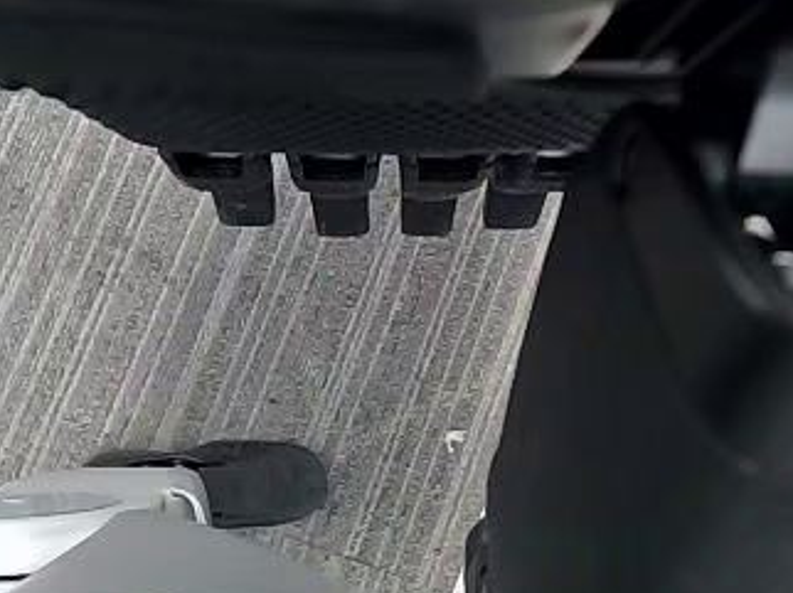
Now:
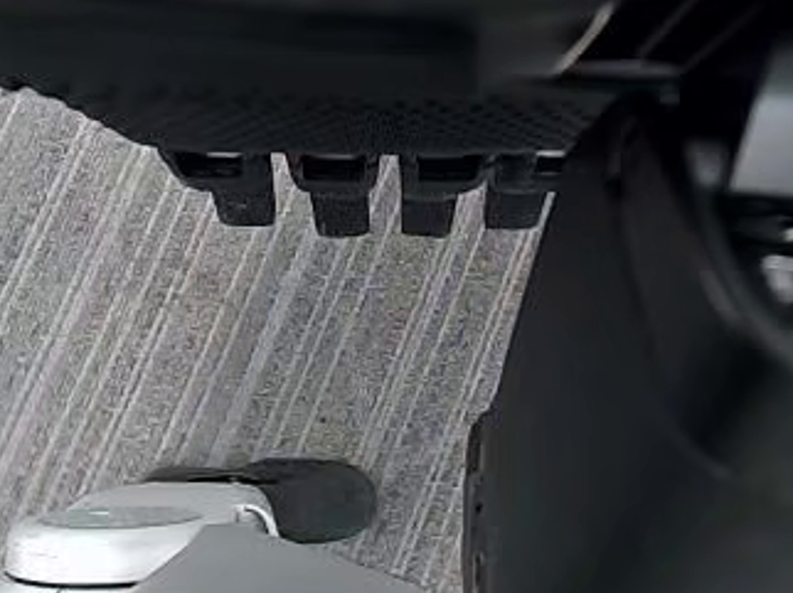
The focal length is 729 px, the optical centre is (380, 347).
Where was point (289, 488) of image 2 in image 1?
[233, 471]
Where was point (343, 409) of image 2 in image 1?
[293, 390]
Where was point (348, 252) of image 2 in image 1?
[296, 228]
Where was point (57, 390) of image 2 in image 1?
out of view
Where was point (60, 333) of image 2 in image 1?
out of view
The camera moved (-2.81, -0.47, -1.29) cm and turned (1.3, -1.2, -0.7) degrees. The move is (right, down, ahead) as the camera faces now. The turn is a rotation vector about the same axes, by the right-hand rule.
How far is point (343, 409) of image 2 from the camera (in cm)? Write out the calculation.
In image 1: (293, 390)
Lens distortion: small
Corrected for the turn = (293, 390) rotated by (-1.3, 1.2, 0.7) degrees = (308, 406)
Disparity in x = 308 − 343 = -35 px
Pixels from centre = 308 − 380 = -72 px
Depth = (focal length × move right − pixels from centre × move ahead) / disparity = (729 × (-2.81) − (-72) × (-1.29)) / (-35) = (-2048.49 − 92.88) / (-35) = -2141.37 / (-35) = 61.2 cm
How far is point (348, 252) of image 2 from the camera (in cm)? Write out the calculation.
In image 1: (296, 228)
Lens distortion: small
Corrected for the turn = (296, 228) rotated by (-1.3, 1.2, 0.7) degrees = (313, 244)
Disparity in x = 313 − 348 = -35 px
Pixels from centre = 313 − 380 = -67 px
Depth = (focal length × move right − pixels from centre × move ahead) / disparity = (729 × (-2.81) − (-67) × (-1.29)) / (-35) = (-2048.49 − 86.43) / (-35) = -2134.92 / (-35) = 61.0 cm
